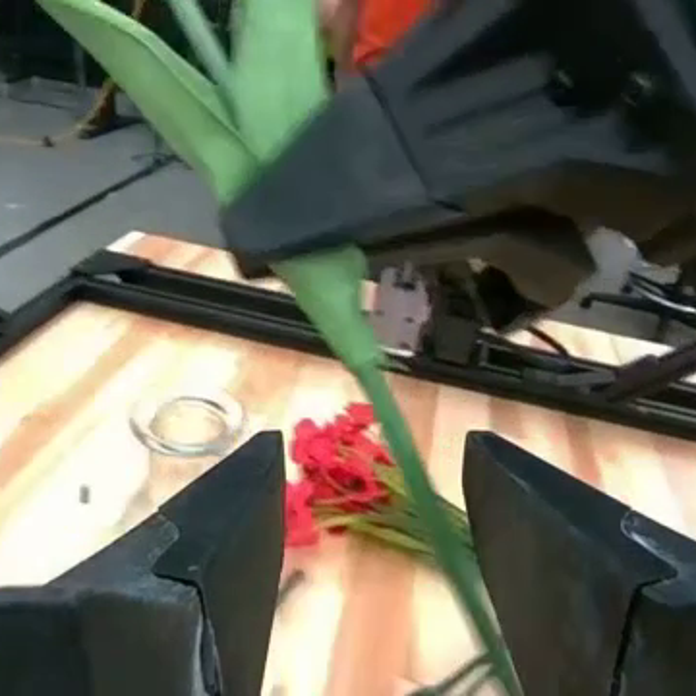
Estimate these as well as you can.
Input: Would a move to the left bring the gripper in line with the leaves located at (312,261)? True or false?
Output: true
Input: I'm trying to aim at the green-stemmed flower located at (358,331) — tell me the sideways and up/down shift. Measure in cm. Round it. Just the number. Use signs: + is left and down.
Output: [0, -2]
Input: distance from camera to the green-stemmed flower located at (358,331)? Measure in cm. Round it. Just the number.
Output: 12
